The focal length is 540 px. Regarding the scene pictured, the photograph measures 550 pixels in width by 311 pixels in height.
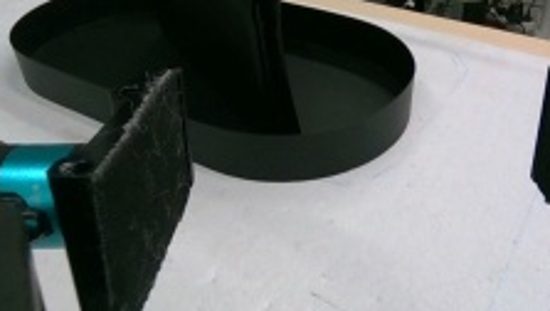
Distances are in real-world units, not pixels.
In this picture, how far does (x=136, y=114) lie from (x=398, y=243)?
17.6 cm

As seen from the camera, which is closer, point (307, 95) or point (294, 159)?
point (294, 159)

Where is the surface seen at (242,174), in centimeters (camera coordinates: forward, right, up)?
(28.4, -1.6, -0.9)

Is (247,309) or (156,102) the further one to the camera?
(247,309)

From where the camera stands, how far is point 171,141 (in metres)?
0.104

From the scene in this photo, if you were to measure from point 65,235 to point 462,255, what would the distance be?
0.635 ft

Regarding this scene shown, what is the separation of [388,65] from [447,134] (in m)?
0.078

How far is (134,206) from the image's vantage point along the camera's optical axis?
8.7cm

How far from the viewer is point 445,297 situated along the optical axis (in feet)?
0.707

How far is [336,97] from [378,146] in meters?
0.071

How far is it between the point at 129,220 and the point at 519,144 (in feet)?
0.862

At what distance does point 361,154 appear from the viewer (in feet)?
0.925

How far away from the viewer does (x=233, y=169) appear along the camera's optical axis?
28.4cm

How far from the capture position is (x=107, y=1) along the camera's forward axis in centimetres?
45.5

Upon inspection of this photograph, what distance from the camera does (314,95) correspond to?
352 mm

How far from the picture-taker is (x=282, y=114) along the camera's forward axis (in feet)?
0.948

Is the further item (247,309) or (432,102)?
(432,102)

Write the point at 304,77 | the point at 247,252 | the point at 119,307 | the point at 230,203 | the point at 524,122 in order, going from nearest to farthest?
the point at 119,307 < the point at 247,252 < the point at 230,203 < the point at 524,122 < the point at 304,77

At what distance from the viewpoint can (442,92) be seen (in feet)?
1.128

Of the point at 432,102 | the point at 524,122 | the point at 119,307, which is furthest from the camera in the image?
the point at 432,102

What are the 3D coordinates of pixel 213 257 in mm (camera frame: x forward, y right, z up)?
(243, -27, -45)

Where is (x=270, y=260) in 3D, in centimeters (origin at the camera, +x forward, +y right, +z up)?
(23.9, -0.2, -4.6)

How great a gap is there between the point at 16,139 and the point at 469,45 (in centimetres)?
31.9
